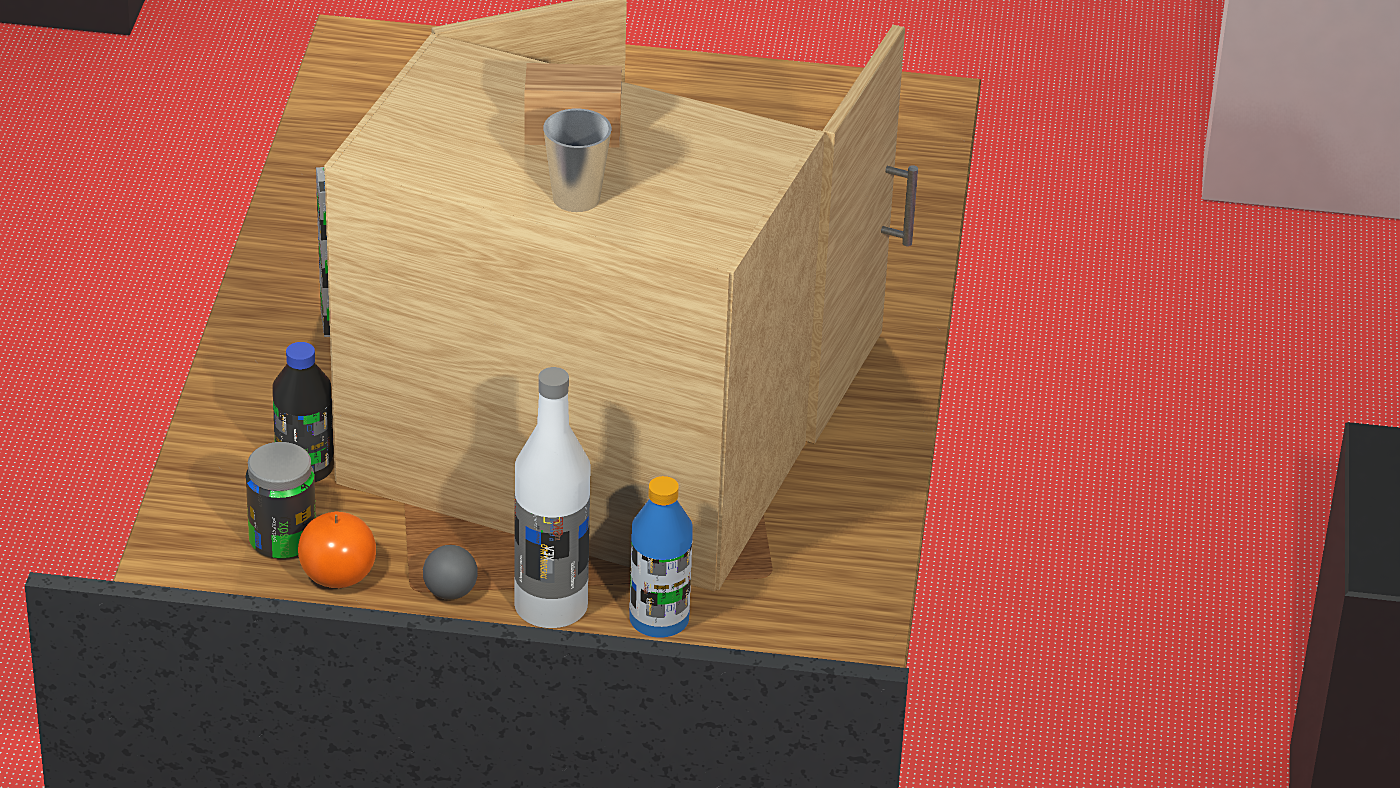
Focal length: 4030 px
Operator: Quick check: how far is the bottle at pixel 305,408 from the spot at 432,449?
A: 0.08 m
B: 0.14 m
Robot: B: 0.14 m
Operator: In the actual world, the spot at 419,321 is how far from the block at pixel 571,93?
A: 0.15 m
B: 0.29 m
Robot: B: 0.29 m
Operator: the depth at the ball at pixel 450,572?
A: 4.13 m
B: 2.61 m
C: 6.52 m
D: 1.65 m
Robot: A: 4.13 m
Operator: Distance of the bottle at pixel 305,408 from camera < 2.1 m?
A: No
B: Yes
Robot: A: No
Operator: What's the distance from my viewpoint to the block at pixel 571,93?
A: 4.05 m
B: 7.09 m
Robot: A: 4.05 m
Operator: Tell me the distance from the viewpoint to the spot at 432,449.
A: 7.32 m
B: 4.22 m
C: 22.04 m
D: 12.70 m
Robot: B: 4.22 m
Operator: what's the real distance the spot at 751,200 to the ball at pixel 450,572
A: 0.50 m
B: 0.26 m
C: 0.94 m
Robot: A: 0.50 m
